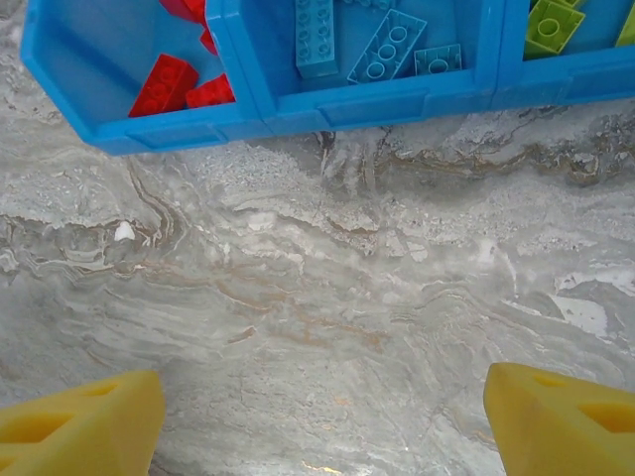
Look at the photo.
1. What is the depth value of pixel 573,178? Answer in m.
0.262 meters.
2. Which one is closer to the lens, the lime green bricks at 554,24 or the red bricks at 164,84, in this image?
The lime green bricks.
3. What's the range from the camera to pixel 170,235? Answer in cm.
33.5 centimeters.
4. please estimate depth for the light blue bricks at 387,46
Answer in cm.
28.7 centimeters.
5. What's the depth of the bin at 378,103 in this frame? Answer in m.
0.253 meters.
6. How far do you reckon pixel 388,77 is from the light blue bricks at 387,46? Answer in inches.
0.9 inches.
